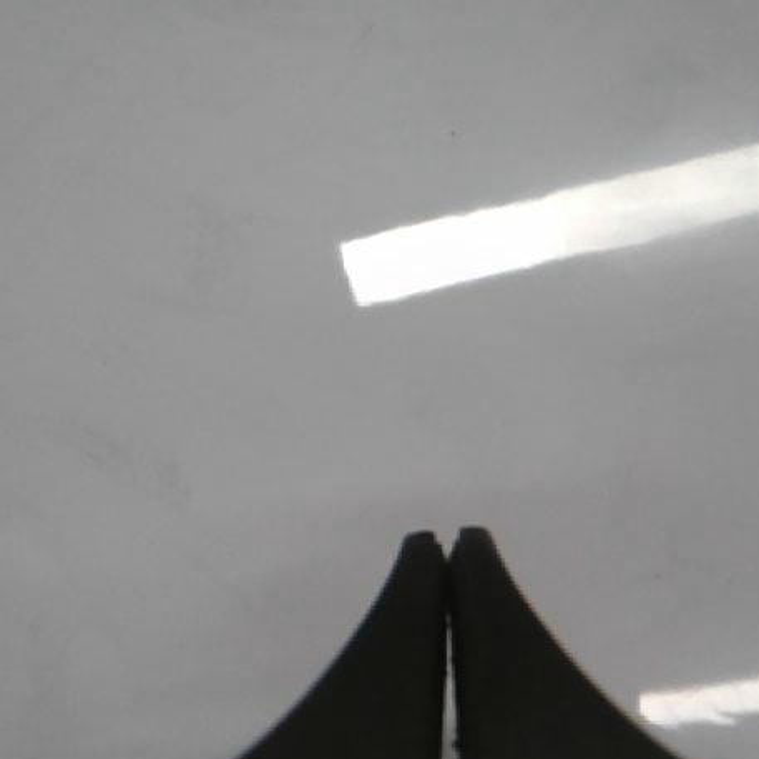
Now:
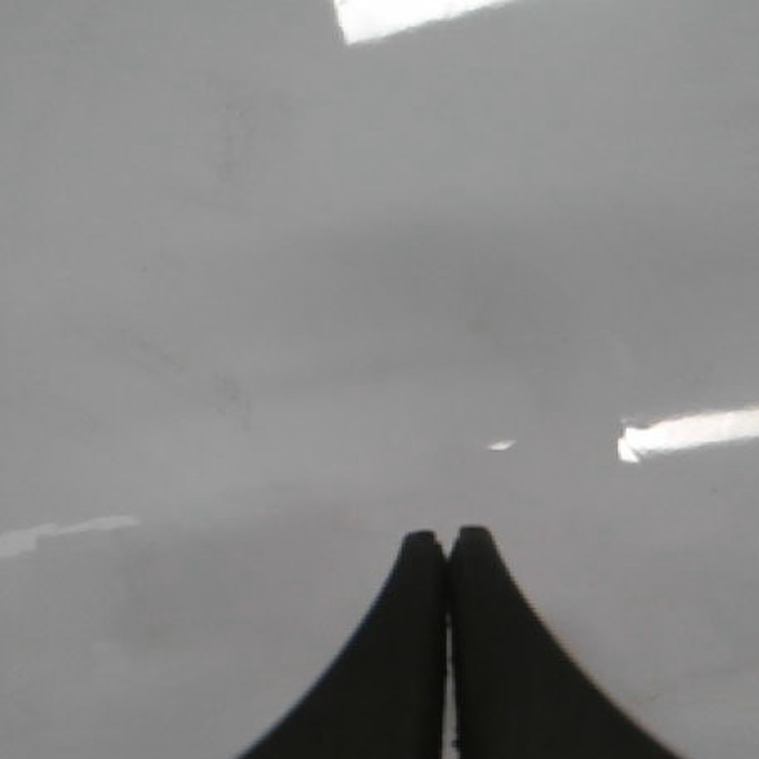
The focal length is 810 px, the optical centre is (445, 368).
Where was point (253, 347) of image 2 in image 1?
[204, 432]
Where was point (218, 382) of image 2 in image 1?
[165, 466]
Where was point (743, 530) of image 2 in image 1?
[691, 617]
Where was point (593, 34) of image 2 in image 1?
[532, 162]
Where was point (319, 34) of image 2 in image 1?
[295, 163]
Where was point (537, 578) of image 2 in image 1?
hidden
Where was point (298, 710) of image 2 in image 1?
on the gripper
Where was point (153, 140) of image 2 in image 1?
[138, 248]
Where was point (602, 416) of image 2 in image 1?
[543, 496]
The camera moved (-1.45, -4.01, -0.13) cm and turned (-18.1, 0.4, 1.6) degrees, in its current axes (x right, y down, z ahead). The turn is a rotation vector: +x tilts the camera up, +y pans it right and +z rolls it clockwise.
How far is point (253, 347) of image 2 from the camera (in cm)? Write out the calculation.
In image 1: (204, 432)
Lens distortion: small
Corrected for the turn = (204, 432) rotated by (18.1, -0.4, -1.6) degrees = (190, 179)
Parallax in y = 179 - 347 = -168 px
Pixels from centre = 179 - 368 = -189 px
Depth = (focal length · move down - pixels from centre · move ahead) / parallax = (810 · (-4.01) - (-189) · (-0.13)) / (-168) = (-3248.1 - 24.57) / (-168) = -3272.67 / (-168) = 19.5 cm
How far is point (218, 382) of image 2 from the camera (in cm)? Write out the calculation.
In image 1: (165, 466)
Lens distortion: small
Corrected for the turn = (165, 466) rotated by (18.1, -0.4, -1.6) degrees = (155, 216)
Parallax in y = 216 - 382 = -166 px
Pixels from centre = 216 - 368 = -152 px
Depth = (focal length · move down - pixels from centre · move ahead) / parallax = (810 · (-4.01) - (-152) · (-0.13)) / (-166) = (-3248.1 - 19.76) / (-166) = -3267.86 / (-166) = 19.7 cm
